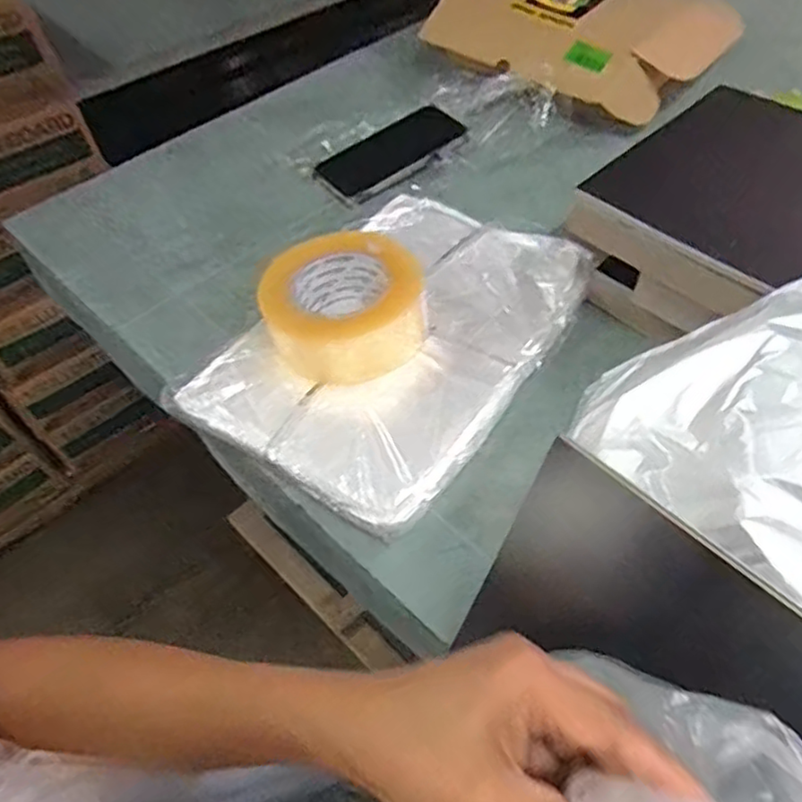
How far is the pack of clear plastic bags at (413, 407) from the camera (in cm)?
56.1
